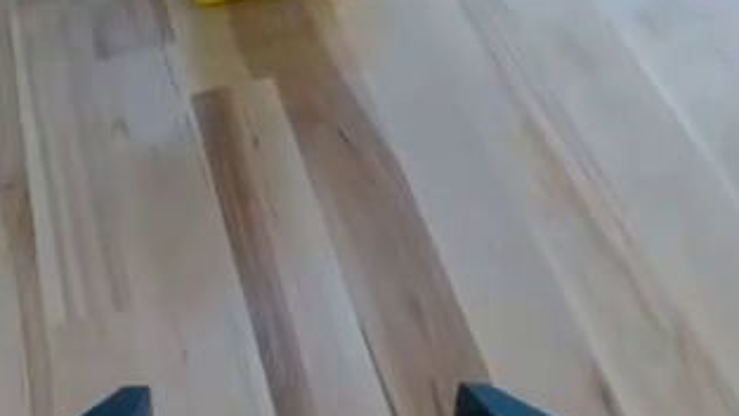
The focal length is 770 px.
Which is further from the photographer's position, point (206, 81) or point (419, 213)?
point (206, 81)

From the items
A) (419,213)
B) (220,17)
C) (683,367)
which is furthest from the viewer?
(220,17)

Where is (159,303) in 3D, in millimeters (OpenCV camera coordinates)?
(-92, 42, 326)

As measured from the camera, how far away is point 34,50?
40.8cm

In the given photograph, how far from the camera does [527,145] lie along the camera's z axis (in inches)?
15.28

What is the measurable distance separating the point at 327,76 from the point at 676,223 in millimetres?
178

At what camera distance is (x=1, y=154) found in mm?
367

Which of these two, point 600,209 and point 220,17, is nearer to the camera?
point 600,209

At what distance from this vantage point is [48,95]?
391 mm

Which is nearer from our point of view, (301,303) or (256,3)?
(301,303)

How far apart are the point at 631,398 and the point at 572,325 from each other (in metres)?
0.037

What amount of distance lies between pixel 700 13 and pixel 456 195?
178mm

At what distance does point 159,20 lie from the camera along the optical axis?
1.395ft

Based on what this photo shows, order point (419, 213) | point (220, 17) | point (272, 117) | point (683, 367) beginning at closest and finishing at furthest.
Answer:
point (683, 367), point (419, 213), point (272, 117), point (220, 17)

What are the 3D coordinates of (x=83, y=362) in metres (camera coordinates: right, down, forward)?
(-0.120, 0.065, 0.307)

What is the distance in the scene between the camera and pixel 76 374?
303 mm

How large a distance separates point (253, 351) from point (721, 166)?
0.232m

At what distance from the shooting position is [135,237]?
344 millimetres

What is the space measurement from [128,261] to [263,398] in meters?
0.091

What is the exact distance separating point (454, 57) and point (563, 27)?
61mm

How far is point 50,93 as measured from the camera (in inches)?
15.42

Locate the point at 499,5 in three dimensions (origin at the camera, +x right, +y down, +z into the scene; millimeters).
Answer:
(67, -107, 442)

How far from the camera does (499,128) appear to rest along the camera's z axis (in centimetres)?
39.3
